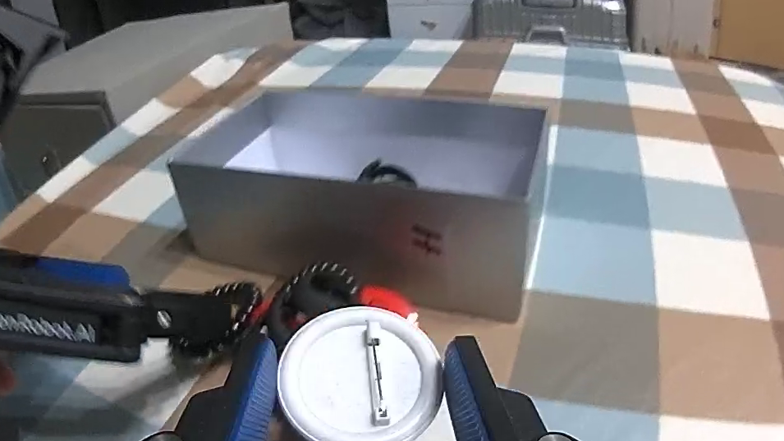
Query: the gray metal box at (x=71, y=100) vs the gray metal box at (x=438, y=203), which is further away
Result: the gray metal box at (x=71, y=100)
